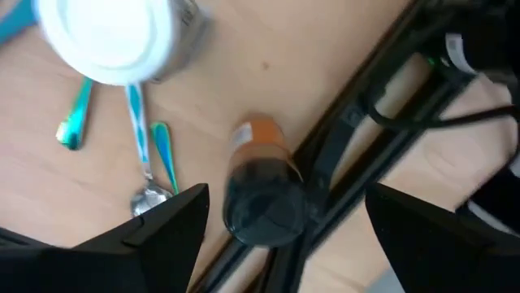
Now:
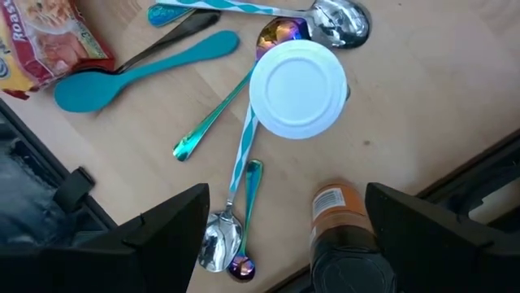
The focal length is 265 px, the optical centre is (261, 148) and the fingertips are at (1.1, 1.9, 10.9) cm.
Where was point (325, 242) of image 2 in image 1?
[234, 184]
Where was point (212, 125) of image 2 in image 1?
[92, 98]
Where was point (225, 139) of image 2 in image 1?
[115, 109]
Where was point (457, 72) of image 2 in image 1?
out of view
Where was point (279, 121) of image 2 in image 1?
[105, 67]
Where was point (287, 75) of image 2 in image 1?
[80, 9]
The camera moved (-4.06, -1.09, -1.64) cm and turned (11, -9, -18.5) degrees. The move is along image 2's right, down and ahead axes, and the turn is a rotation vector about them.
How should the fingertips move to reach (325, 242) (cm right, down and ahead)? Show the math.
Same point in image 1: (234, 184)
Lens distortion: small
Corrected for the turn = (234, 184) rotated by (-11, 9, 18.5) degrees = (256, 232)
Shift in x = 256 - 325 = -69 px
Pixels from centre = 256 - 261 = -5 px
Depth = (focal length × move right - pixels from centre × move ahead) / shift = (265 × (-4.06) - (-5) × (-1.64)) / (-69) = (-1075.9 - 8.2) / (-69) = -1084.1 / (-69) = 15.7 cm
Right of the camera = (x - centre x) × depth / focal length = (325 - 261) × 15.7 / 265 = 3.8 cm
Down from the camera = (y - centre y) × depth / focal length = (242 - 148) × 15.7 / 265 = 5.6 cm
Offset = (right, down, depth) - fingertips = (3.8, 5.6, 15.7) - (1.1, 1.9, 10.9) = (2.7, 3.7, 4.8) cm
Would the fingertips close on that exact spot? no
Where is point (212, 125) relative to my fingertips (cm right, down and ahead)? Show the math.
Same point in image 1: (92, 98)
Lens distortion: small
Corrected for the turn = (92, 98) rotated by (-11, 9, 18.5) degrees = (163, 111)
Shift in x = 163 - 212 = -49 px
Pixels from centre = 163 - 261 = -98 px
Depth = (focal length × move right - pixels from centre × move ahead) / shift = (265 × (-4.06) - (-98) × (-1.64)) / (-49) = (-1075.9 - 160.72) / (-49) = -1236.62 / (-49) = 25.2 cm
Right of the camera = (x - centre x) × depth / focal length = (212 - 261) × 25.2 / 265 = -4.7 cm
Down from the camera = (y - centre y) × depth / focal length = (125 - 148) × 25.2 / 265 = -2.2 cm
Offset = (right, down, depth) - fingertips = (-4.7, -2.2, 25.2) - (1.1, 1.9, 10.9) = (-5.8, -4.1, 14.3) cm
Would the fingertips close on that exact spot? no
